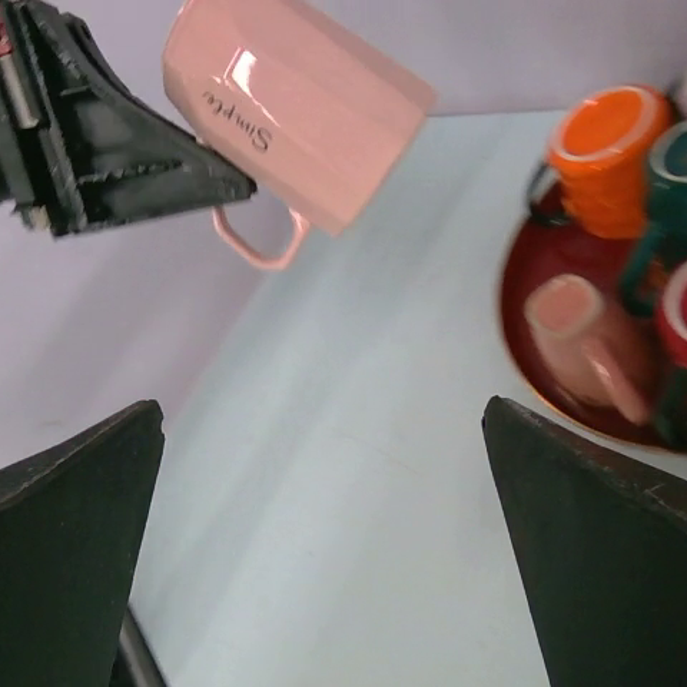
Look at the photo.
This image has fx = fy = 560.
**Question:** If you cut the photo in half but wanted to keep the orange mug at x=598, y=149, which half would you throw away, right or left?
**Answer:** left

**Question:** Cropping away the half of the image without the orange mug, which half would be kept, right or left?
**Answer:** right

